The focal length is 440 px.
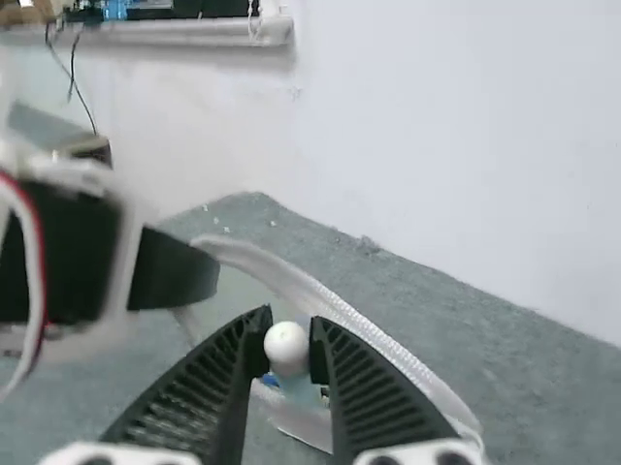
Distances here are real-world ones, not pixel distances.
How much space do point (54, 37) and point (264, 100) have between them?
696mm

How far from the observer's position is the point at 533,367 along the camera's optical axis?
43.3 cm

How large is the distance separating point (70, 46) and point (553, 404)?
1.132 m

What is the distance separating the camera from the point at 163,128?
2.923 feet

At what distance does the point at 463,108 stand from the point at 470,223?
138 mm

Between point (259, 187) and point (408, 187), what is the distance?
30.9 centimetres

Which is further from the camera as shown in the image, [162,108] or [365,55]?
[162,108]

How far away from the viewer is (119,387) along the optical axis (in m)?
0.397

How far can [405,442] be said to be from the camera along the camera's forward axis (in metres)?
0.080

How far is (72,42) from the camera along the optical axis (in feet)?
3.179

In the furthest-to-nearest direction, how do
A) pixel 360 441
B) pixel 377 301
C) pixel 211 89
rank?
pixel 211 89 > pixel 377 301 > pixel 360 441

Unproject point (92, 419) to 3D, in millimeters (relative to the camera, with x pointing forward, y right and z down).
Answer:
(366, -189, 156)

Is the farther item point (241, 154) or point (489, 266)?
point (241, 154)

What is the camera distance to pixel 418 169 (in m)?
0.535

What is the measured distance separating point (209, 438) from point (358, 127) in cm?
51.7

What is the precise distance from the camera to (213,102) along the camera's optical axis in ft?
2.414

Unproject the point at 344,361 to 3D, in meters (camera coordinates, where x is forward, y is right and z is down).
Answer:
(0.104, 0.006, 0.031)

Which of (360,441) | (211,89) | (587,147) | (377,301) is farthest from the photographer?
(211,89)

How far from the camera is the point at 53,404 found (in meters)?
0.380

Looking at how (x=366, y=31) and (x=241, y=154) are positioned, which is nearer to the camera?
(x=366, y=31)

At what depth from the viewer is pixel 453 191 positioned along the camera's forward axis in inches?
20.44

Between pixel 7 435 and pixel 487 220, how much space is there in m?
0.510

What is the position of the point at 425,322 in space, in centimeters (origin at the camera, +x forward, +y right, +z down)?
(49.9, 12.1, 10.2)
